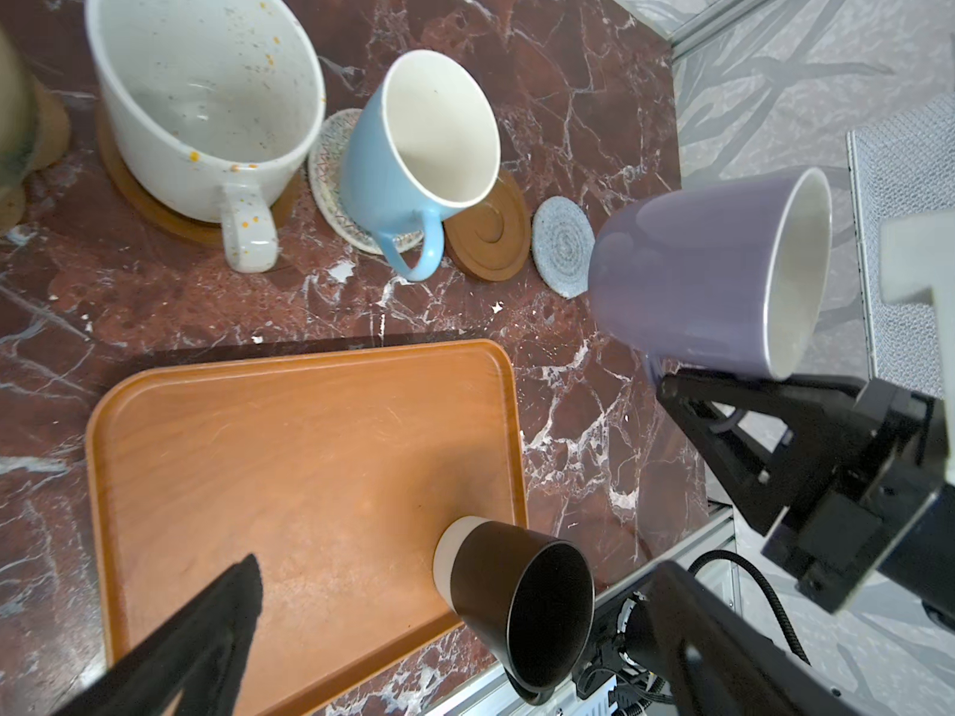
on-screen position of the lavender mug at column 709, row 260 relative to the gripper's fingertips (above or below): Above
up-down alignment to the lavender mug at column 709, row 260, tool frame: Up 4.3 cm
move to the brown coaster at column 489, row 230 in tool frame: Right 3.9 cm, up 1.4 cm and forward 33.7 cm
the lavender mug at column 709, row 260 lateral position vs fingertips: Right 11.6 cm
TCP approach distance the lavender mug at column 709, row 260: 11.5 cm
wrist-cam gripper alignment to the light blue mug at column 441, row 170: Left 0.5 cm and up 6.8 cm
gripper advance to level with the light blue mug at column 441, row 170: 26.5 cm
